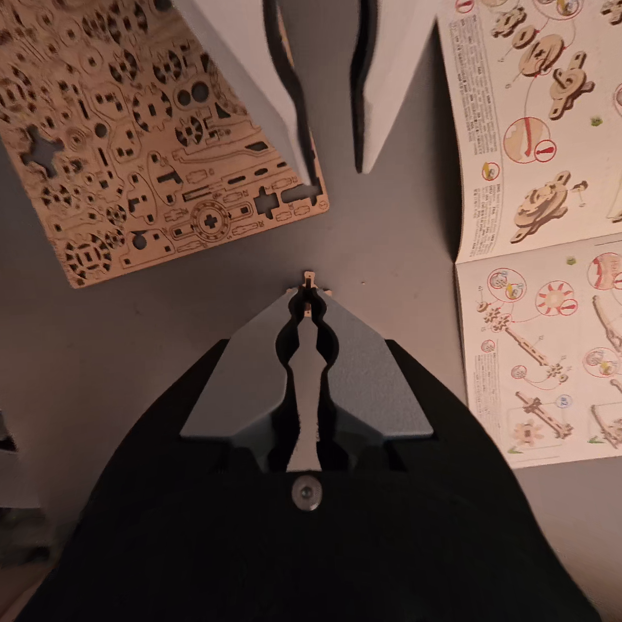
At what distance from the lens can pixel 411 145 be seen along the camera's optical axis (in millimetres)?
151

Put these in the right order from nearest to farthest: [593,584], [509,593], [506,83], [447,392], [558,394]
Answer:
[509,593], [447,392], [506,83], [558,394], [593,584]

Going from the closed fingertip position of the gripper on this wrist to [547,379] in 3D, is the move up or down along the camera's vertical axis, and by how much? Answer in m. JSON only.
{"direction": "down", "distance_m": 0.059}

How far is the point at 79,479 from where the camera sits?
0.694ft

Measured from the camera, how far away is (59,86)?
0.151 m

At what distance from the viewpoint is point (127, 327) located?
0.600ft

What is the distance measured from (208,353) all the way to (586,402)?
0.240m

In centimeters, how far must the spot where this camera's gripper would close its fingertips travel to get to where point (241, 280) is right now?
4.9

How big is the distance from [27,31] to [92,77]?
4.1cm

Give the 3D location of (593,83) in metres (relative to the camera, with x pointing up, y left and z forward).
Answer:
(0.112, -0.139, 0.128)

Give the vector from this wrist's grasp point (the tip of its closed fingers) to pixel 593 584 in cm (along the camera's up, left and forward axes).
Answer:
(-22.7, -22.3, 5.1)

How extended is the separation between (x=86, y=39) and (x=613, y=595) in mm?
526

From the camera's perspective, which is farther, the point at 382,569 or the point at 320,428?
the point at 320,428

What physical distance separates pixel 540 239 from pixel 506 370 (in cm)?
8.4

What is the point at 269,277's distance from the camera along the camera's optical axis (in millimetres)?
171

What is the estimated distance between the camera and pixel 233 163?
0.156 m

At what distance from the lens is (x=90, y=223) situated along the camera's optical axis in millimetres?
167

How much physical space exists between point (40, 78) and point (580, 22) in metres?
0.289

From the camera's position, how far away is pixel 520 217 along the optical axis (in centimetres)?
14.3

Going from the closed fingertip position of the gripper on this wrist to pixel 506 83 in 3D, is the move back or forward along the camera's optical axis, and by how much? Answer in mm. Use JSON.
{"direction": "back", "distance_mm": 21}

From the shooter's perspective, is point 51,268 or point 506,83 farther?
point 51,268

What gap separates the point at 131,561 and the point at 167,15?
0.751 ft

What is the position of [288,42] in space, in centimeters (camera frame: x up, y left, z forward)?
(14.7, 1.2, 14.3)

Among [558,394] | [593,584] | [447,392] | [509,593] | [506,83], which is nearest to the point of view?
[509,593]

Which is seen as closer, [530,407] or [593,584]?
[530,407]

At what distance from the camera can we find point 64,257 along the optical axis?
0.172 m

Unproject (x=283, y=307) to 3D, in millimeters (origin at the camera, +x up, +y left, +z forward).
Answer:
(1, 12, 112)
